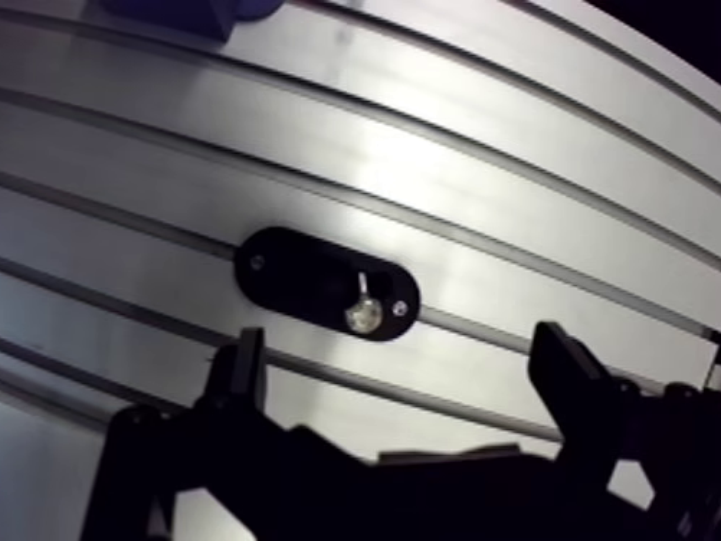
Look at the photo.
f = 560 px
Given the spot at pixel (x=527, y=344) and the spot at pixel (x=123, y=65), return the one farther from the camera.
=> spot at pixel (x=527, y=344)
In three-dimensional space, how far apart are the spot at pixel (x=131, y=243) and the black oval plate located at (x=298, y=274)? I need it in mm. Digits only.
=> 96
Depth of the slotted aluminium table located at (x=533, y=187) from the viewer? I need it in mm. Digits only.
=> 316
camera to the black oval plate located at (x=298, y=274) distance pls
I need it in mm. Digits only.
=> 296
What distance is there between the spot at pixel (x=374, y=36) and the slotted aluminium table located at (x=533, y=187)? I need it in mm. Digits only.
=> 127
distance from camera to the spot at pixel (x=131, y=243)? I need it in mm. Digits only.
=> 291
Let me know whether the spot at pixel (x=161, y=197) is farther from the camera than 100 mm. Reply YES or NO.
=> YES.
